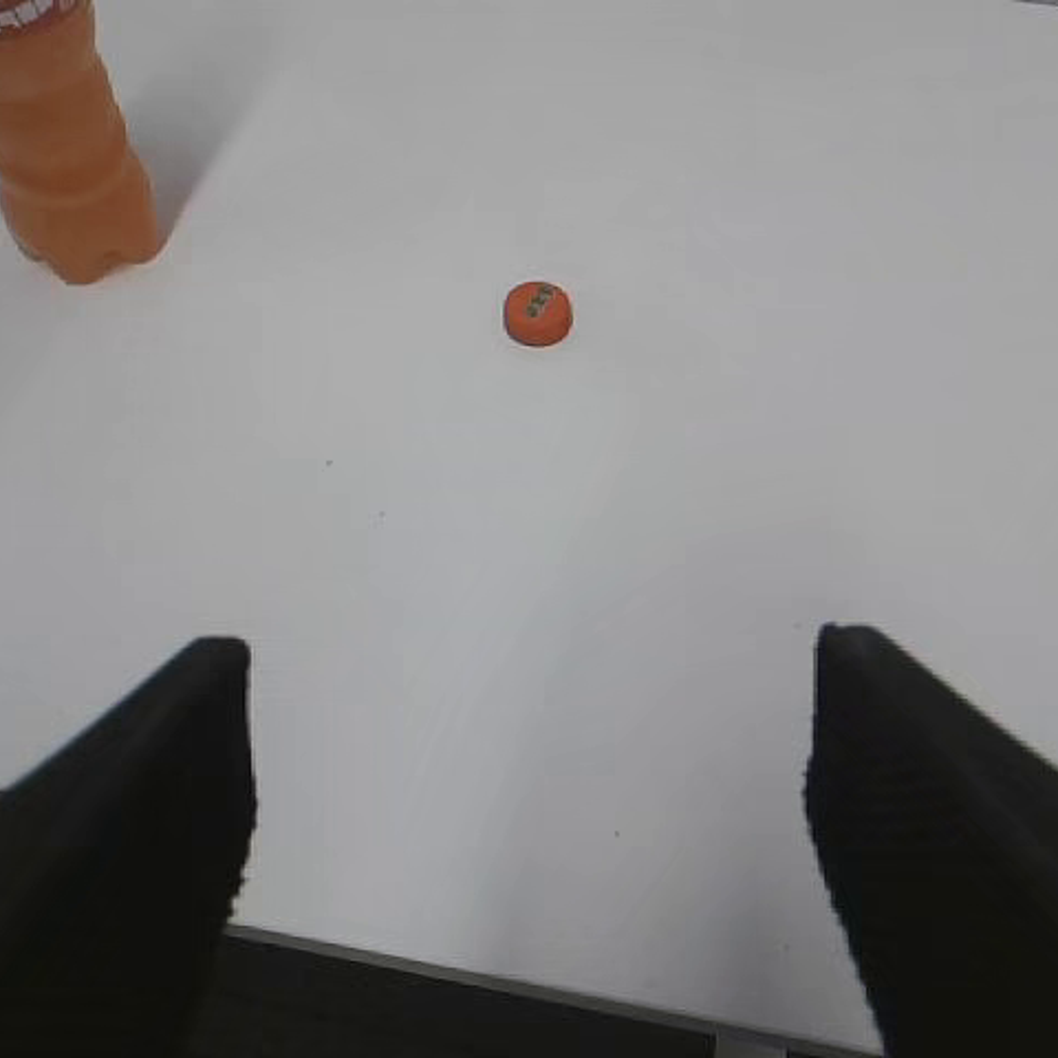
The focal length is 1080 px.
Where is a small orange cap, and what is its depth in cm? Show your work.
Pixel: (536, 307)
Endpoints: (505, 314), (571, 314)
Size in the image = 571 - 505 = 66 px
Physical size ≈ 2.8 cm
Distance from the camera = focal length · physical size / size in the image = 1080 · 2.8 / 66 = 45.8 cm
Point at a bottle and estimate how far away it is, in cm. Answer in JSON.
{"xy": [27, 71], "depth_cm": 40.3}
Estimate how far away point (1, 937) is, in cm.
6.7
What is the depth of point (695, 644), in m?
0.372
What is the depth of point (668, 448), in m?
0.427
